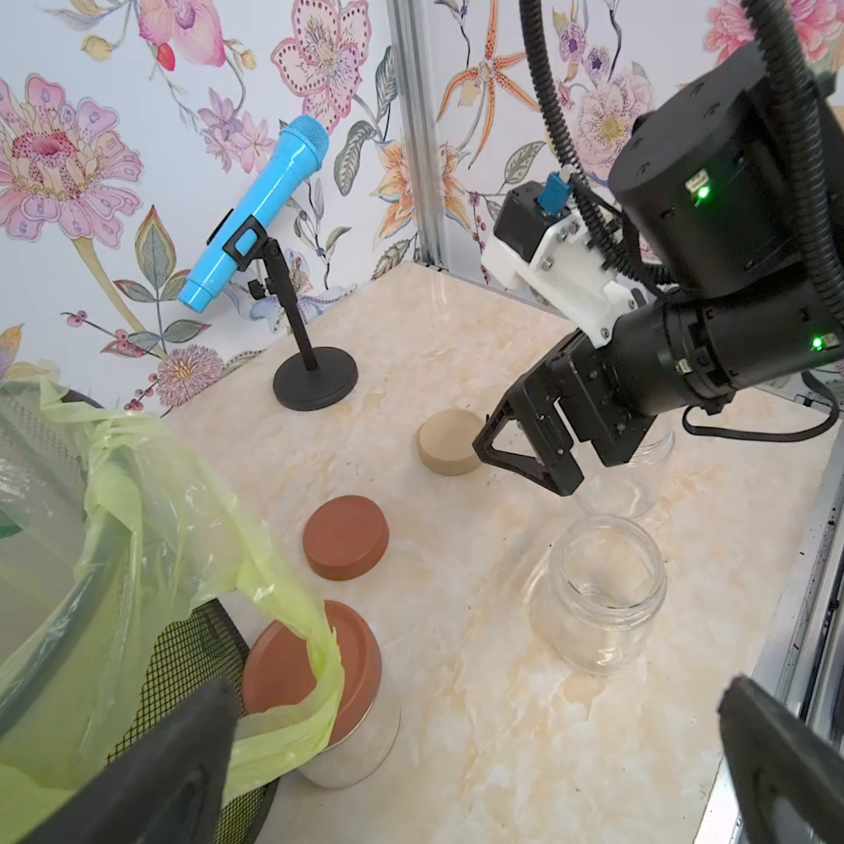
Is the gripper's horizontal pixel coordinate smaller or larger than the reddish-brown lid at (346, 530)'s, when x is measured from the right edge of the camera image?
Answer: Smaller
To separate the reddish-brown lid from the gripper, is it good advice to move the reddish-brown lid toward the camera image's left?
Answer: Yes
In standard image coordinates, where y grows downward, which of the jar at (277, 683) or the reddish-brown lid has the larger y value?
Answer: The jar
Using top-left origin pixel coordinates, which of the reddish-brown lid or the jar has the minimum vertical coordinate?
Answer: The reddish-brown lid
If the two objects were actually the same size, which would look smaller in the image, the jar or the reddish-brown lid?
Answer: The reddish-brown lid
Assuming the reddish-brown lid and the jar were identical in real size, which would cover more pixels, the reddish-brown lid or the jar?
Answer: The jar
